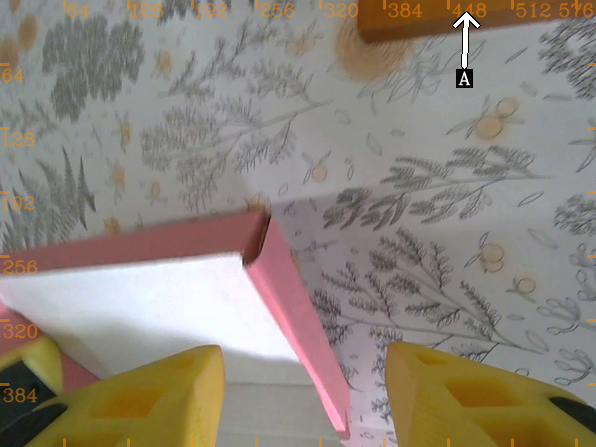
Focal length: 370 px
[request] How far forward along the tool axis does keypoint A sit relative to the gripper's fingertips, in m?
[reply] Approximately 0.114 metres
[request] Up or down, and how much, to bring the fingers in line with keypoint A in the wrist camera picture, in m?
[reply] 0.088 metres up
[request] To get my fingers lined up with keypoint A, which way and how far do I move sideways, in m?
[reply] 0.073 metres to the right
